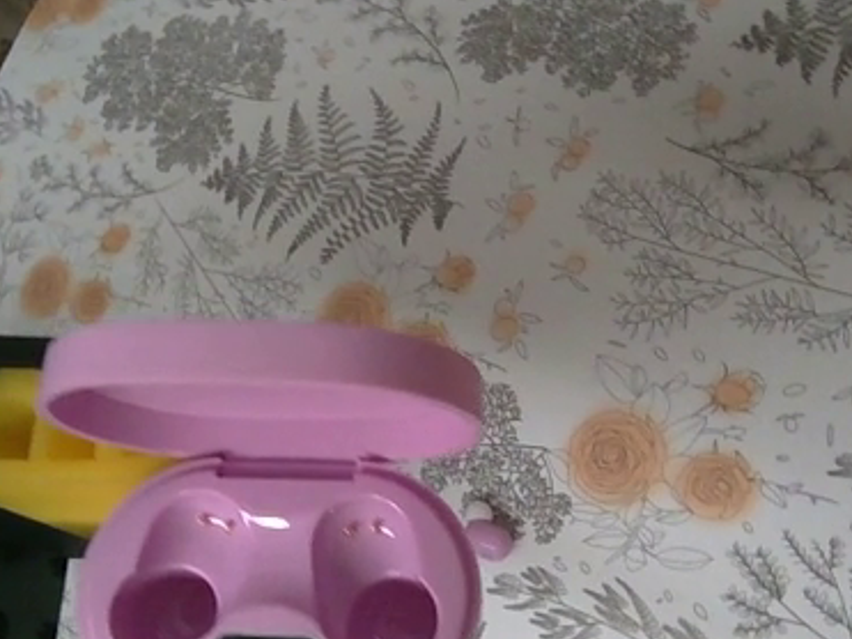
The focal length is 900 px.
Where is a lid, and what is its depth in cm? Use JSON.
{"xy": [407, 391], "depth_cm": 10.6}
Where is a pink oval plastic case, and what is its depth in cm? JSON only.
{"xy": [279, 557], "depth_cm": 13.0}
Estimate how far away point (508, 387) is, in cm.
39.9
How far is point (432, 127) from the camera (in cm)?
45.4
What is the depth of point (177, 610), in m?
0.14
